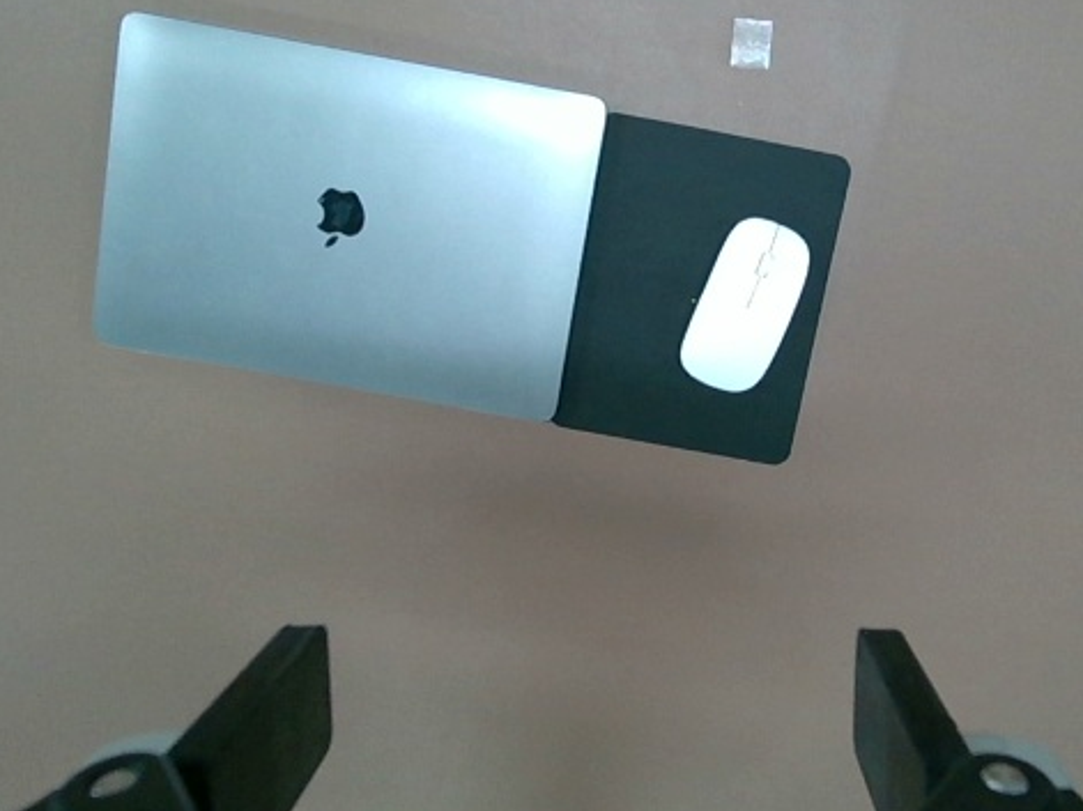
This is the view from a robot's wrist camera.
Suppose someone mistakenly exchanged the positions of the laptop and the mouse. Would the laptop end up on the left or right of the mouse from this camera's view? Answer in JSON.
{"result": "right"}

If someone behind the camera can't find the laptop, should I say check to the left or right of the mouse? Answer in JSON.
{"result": "left"}

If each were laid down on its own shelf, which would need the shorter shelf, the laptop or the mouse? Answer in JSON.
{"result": "the mouse"}

